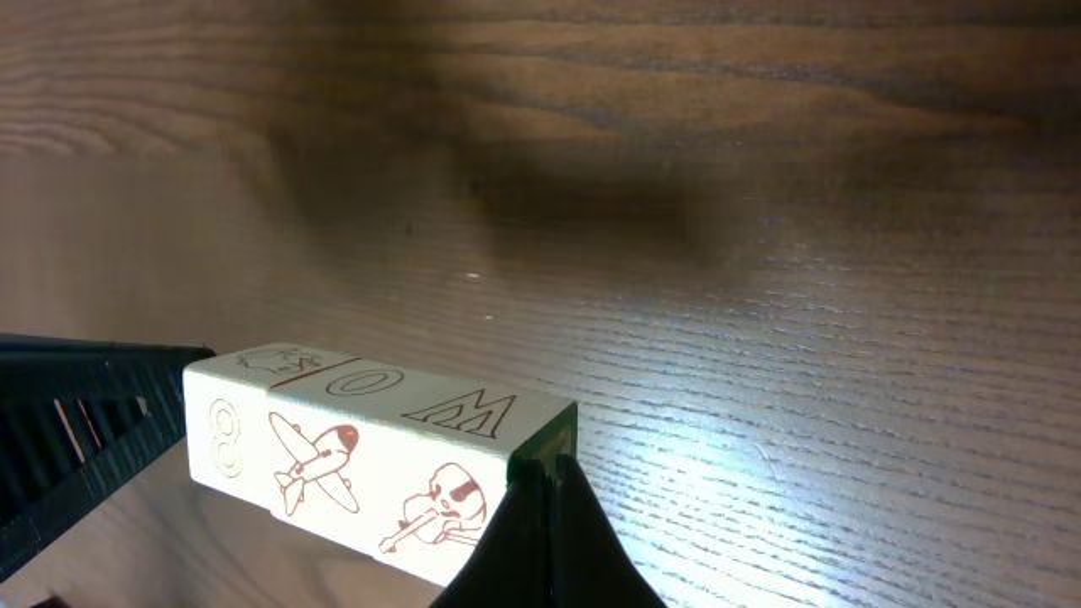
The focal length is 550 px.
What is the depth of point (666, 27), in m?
0.172
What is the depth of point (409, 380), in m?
0.126
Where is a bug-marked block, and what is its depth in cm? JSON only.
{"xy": [369, 446], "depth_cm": 10.5}
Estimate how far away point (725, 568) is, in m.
0.178
